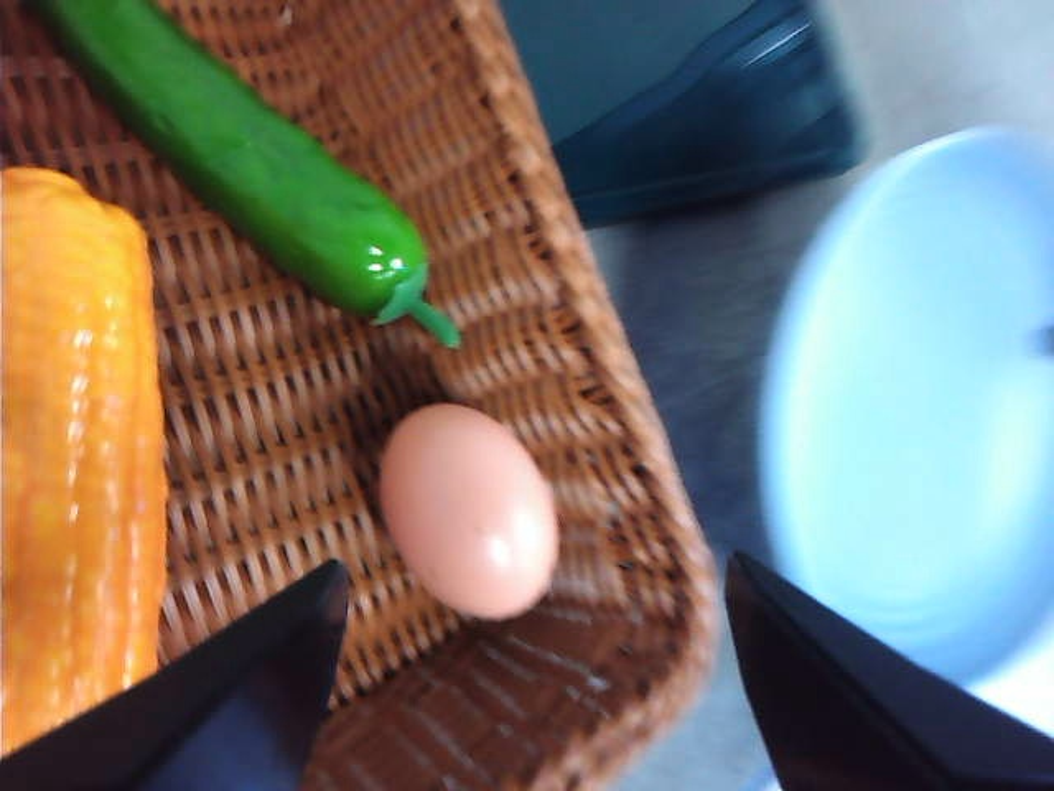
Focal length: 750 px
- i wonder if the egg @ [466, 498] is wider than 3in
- No.
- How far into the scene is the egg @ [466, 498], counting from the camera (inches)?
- Estimated at 7.6in.
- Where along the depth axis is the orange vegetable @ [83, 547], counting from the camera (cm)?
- Depth: 14.1cm.
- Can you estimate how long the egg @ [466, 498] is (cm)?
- Approximately 6.1cm.
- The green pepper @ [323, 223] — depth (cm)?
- That's 19.3cm.
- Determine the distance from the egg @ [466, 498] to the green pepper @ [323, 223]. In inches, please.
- The distance is about 3.1in.
